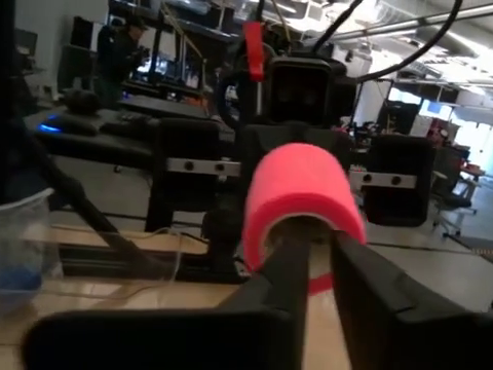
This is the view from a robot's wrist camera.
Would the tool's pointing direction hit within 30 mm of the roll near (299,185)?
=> Yes.
